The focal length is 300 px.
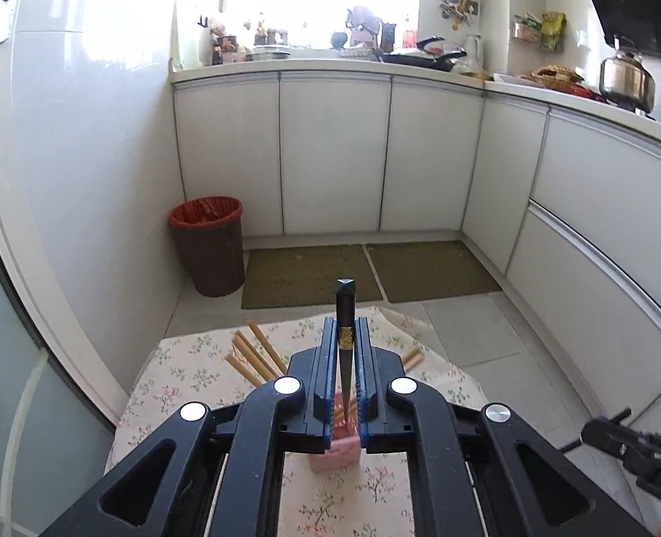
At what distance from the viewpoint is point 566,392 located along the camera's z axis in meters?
0.654

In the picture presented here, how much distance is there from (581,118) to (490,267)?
2.463 feet

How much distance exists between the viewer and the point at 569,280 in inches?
26.42

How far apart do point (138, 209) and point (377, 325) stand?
718mm

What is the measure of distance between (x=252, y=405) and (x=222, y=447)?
0.053 feet

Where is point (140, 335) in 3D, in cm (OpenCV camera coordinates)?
(-53.9, 19.3, 71.9)

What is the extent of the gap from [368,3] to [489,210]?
129.1 centimetres

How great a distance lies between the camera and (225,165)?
1042 mm

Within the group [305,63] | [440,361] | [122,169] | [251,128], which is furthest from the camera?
[251,128]

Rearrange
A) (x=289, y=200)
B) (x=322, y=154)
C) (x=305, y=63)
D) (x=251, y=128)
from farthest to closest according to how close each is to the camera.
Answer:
(x=289, y=200) > (x=322, y=154) > (x=251, y=128) > (x=305, y=63)

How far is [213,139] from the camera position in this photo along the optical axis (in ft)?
3.206

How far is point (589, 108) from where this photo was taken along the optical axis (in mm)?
472

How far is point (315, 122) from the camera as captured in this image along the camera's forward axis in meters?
0.990

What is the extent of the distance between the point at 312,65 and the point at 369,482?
1.112m

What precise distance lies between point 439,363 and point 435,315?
49.8 cm

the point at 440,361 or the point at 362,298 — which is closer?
the point at 440,361

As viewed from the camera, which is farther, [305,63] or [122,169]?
[305,63]

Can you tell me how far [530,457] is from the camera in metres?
0.049

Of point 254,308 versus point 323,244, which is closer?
point 254,308

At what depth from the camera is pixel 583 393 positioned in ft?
1.994

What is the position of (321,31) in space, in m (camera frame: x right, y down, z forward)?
(-0.067, -1.245, 1.242)

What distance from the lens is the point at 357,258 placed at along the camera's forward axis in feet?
4.140

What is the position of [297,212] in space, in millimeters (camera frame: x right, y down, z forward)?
(-132, -223, 1193)
